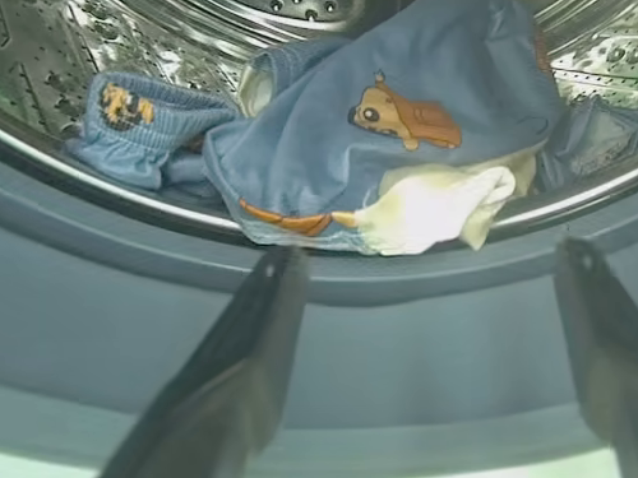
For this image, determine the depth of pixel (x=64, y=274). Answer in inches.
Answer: 7.1 inches
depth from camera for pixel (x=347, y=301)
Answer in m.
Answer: 0.187 meters
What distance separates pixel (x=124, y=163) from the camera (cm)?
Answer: 19.7 centimeters
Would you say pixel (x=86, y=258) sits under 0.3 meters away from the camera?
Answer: Yes
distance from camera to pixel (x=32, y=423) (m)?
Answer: 0.151 meters
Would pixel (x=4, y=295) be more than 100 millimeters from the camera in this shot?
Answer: Yes
